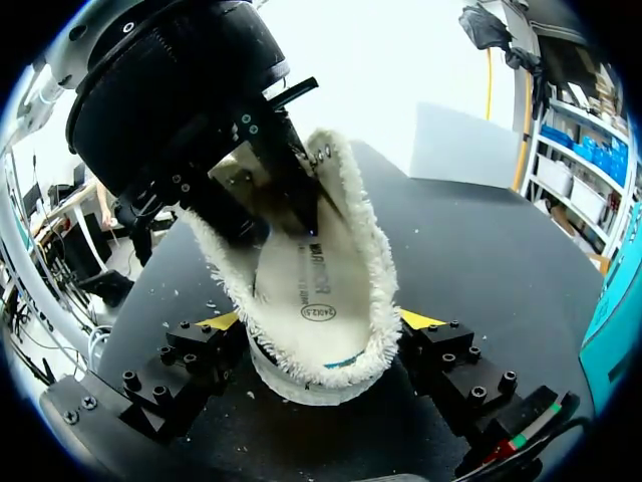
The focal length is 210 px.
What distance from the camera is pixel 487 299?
12.8cm

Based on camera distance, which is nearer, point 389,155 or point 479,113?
point 389,155

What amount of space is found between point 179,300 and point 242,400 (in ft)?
0.307

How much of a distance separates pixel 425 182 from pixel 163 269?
0.398 meters

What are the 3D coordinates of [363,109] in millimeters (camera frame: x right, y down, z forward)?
(265, -836, 1180)

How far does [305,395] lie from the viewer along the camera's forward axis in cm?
7.6

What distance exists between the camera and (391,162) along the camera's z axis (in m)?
0.422

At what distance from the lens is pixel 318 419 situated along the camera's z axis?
7.6 centimetres

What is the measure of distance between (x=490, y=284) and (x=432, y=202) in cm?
15.7

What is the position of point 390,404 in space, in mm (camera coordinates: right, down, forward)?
(35, 85, 81)

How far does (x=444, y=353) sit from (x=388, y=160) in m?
0.448

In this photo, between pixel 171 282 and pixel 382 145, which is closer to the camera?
pixel 171 282

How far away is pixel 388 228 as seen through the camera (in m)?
0.213

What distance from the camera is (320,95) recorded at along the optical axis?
1.148 metres

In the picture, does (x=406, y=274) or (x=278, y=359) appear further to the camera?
(x=406, y=274)

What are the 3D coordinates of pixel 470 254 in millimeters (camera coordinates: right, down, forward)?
(148, 16, 174)

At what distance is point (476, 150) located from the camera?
31.1 cm

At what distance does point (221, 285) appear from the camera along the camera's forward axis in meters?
0.148

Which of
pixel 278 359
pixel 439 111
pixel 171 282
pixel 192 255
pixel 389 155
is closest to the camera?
pixel 278 359

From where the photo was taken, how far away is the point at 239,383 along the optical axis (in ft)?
0.294

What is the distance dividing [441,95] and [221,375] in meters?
1.703

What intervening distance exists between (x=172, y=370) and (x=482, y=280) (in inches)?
8.46

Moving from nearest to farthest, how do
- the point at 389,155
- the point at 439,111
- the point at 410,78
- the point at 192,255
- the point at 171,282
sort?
1. the point at 171,282
2. the point at 192,255
3. the point at 439,111
4. the point at 389,155
5. the point at 410,78
